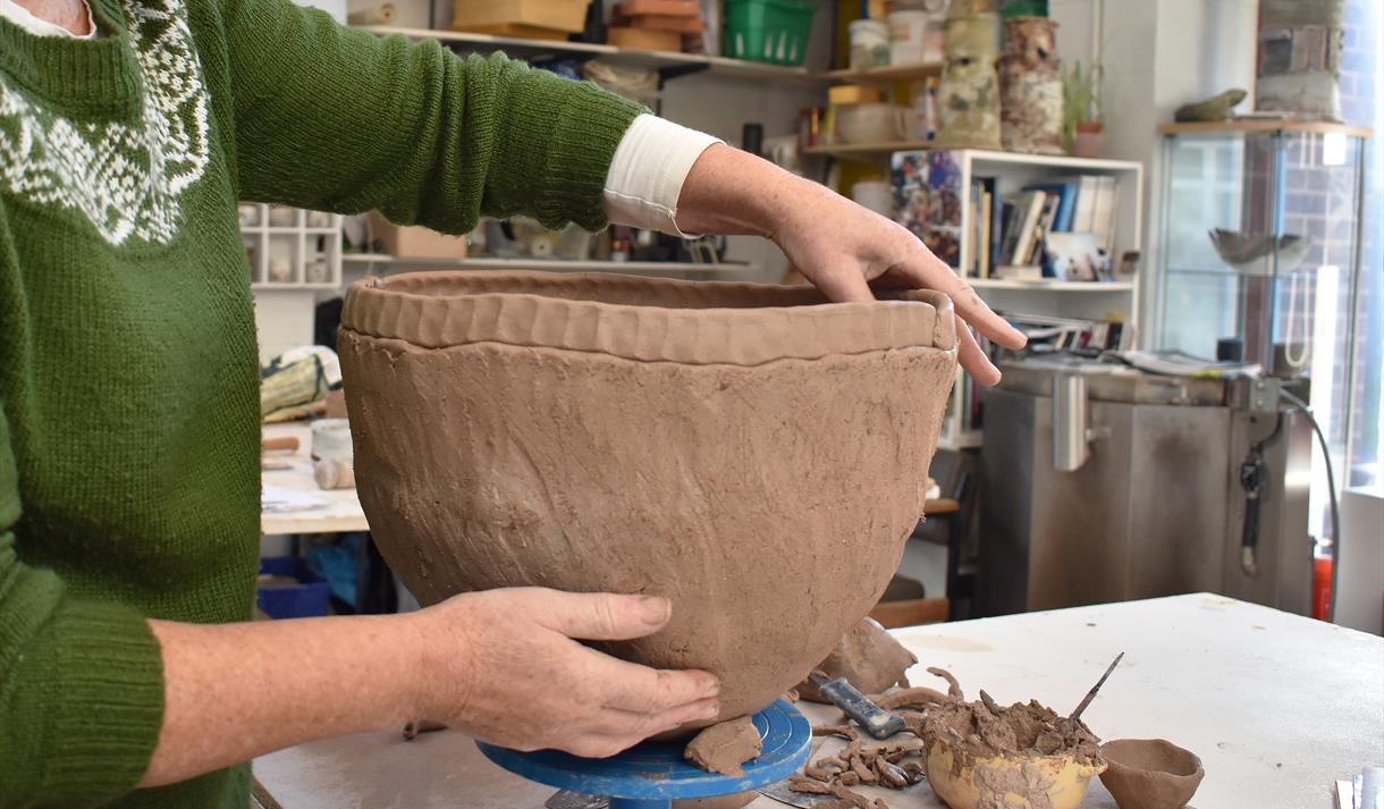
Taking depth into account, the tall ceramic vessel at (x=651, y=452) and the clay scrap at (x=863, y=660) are 0.47 m apart.
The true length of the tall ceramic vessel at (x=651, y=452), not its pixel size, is 0.38 m.
